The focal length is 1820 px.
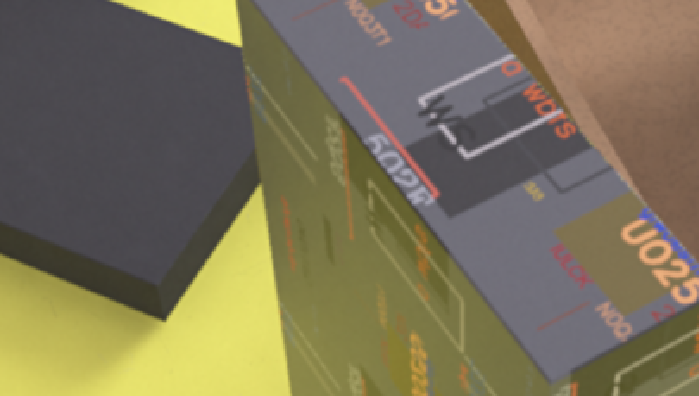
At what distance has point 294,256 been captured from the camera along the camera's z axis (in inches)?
27.71

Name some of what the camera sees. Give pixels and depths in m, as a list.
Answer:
- box [466, 301]: 0.542 m

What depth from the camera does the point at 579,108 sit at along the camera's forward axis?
890 mm

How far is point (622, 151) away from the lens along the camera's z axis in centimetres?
96.5

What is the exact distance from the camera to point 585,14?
3.374ft
